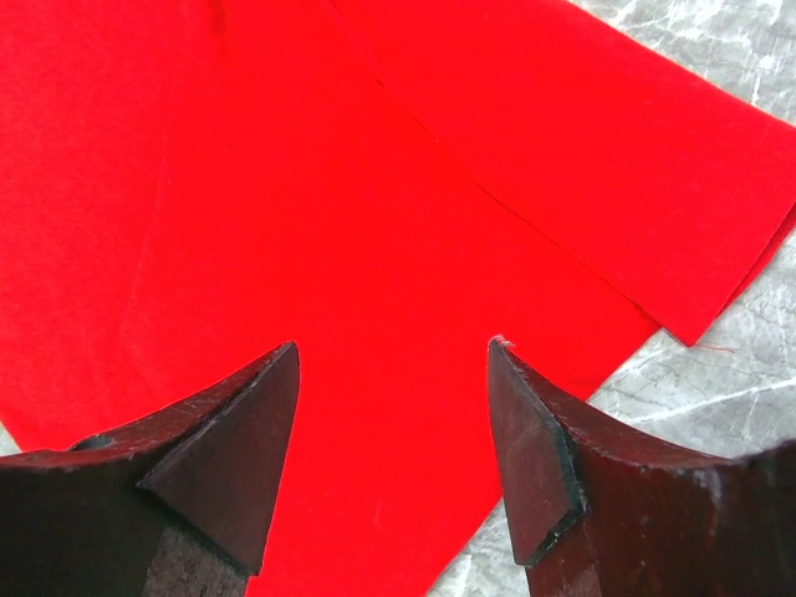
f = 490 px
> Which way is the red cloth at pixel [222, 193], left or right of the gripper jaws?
left
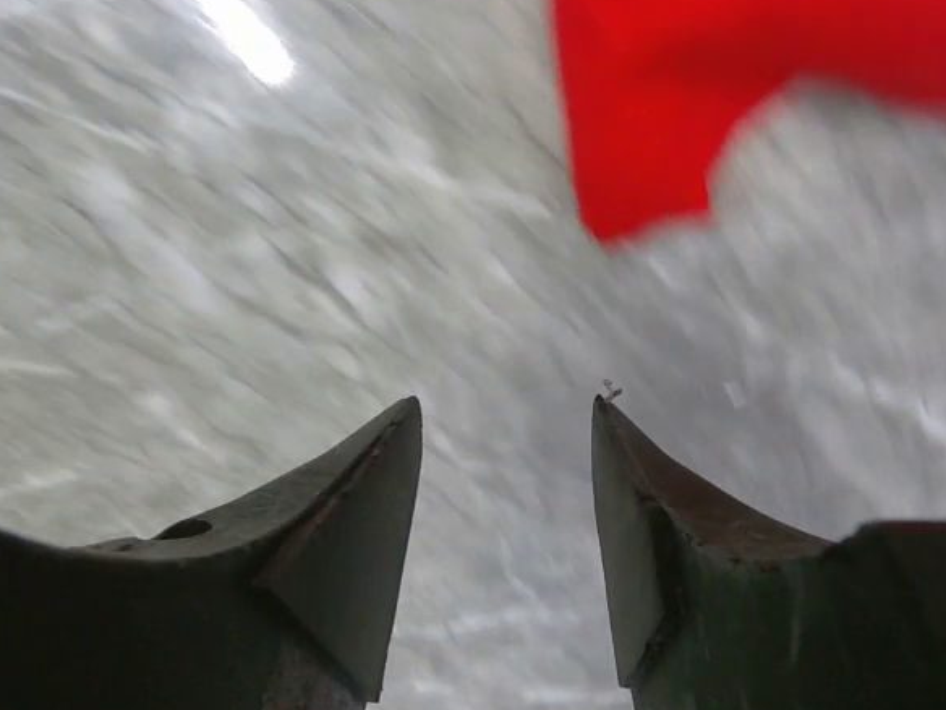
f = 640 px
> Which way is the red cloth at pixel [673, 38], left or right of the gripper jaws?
right
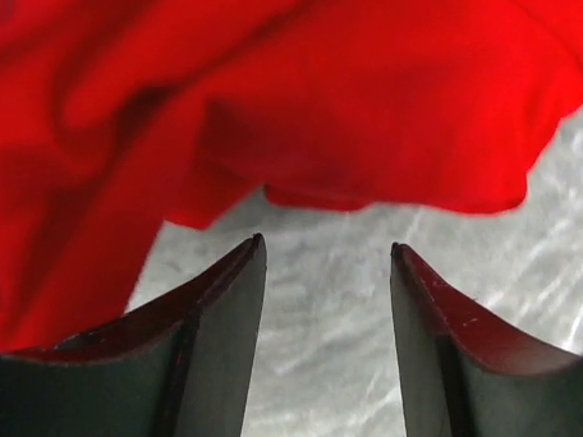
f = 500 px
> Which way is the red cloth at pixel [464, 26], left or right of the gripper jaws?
right
